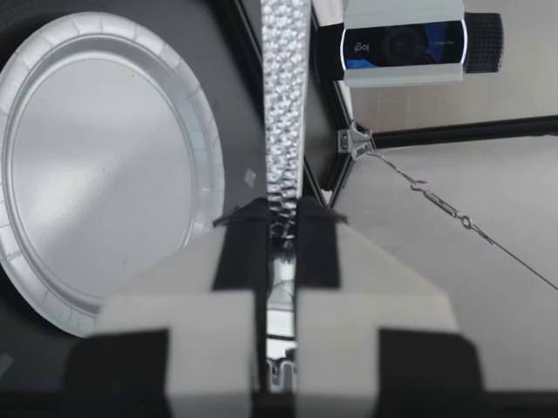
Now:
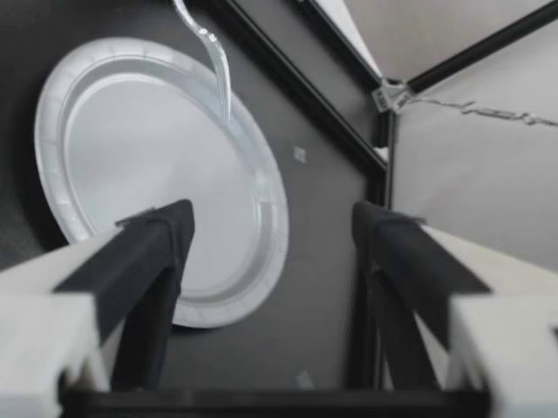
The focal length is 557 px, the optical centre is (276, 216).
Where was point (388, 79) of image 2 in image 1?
[357, 124]
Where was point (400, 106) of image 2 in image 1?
[358, 154]
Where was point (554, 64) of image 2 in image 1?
[507, 180]
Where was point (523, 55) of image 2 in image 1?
[484, 157]
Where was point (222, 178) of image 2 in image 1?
[167, 187]
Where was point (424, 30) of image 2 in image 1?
[407, 92]
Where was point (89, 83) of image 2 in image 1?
[65, 55]
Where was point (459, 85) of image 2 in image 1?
[417, 159]
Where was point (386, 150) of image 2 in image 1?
[330, 193]
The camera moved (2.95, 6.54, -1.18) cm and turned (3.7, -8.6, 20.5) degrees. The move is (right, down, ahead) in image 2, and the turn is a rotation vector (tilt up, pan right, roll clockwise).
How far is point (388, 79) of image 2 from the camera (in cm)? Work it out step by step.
Same point in image 1: (357, 124)
Lens distortion: small
Without the rotation = (357, 124) rotated by (-3.7, 8.6, -20.5) degrees = (410, 120)
Disparity in y = 120 - 79 = 41 px
Pixels from centre = 120 - 216 = -96 px
Depth = (focal length * move down - pixels from centre * move ahead) / disparity = (557 * 6.54 - (-96) * (-1.18)) / 41 = (3642.78 - 113.28) / 41 = 3529.5 / 41 = 86.1 cm
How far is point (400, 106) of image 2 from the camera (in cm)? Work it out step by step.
Same point in image 1: (358, 154)
Lens distortion: small
Without the rotation = (358, 154) rotated by (-3.7, 8.6, -20.5) degrees = (422, 148)
Disparity in y = 148 - 106 = 42 px
Pixels from centre = 148 - 216 = -68 px
Depth = (focal length * move down - pixels from centre * move ahead) / disparity = (557 * 6.54 - (-68) * (-1.18)) / 42 = (3642.78 - 80.24) / 42 = 3562.54 / 42 = 84.8 cm
